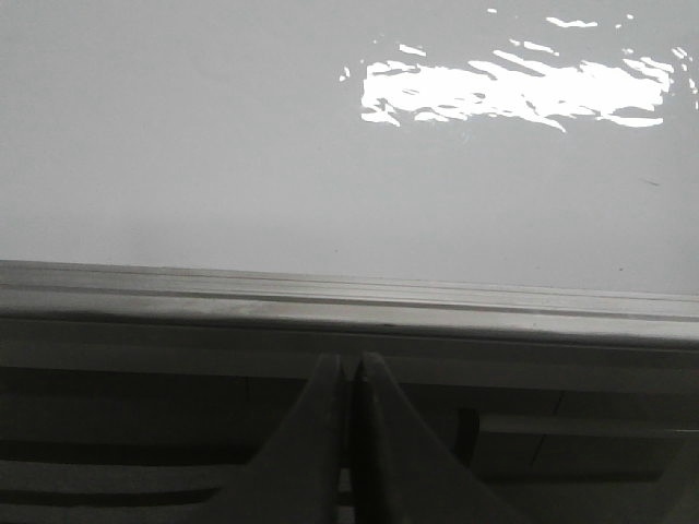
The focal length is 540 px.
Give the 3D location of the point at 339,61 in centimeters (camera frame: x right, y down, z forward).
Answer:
(-0.4, -6.8, 20.6)

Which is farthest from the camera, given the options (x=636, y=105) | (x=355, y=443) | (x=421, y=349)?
(x=636, y=105)

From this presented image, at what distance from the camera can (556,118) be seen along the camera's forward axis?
0.680 feet

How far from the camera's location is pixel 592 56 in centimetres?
21.2

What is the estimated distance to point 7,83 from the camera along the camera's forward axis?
198 mm

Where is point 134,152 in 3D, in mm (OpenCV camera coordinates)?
(-78, -32, 197)

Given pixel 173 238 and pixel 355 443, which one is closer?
pixel 355 443

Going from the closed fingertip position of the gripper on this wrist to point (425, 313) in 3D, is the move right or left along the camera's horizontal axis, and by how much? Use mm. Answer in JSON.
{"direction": "right", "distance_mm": 27}

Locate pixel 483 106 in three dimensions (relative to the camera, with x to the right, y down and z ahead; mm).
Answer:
(51, -51, 207)

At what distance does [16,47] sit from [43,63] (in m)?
0.012

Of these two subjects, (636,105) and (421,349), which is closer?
(421,349)

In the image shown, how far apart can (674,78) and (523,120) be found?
0.207 ft

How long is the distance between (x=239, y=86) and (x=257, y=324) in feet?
0.292

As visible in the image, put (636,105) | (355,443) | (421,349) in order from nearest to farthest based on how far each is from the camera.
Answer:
1. (355,443)
2. (421,349)
3. (636,105)

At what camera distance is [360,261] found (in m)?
0.195

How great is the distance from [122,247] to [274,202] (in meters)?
0.055

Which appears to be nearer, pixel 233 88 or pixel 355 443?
pixel 355 443

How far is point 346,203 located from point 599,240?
94 mm

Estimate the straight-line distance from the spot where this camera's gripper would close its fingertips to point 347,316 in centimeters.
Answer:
7.3

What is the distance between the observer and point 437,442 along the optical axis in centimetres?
8.0

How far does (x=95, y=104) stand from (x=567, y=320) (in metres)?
0.188

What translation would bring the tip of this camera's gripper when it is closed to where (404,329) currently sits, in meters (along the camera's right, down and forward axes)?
(0.019, -0.002, 0.072)

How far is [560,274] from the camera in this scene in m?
0.198

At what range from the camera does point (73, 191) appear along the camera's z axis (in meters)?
0.194

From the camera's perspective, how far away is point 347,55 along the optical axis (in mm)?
207

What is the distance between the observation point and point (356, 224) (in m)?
0.197

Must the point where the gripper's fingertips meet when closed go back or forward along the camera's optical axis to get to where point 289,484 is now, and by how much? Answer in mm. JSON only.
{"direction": "back", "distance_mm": 49}
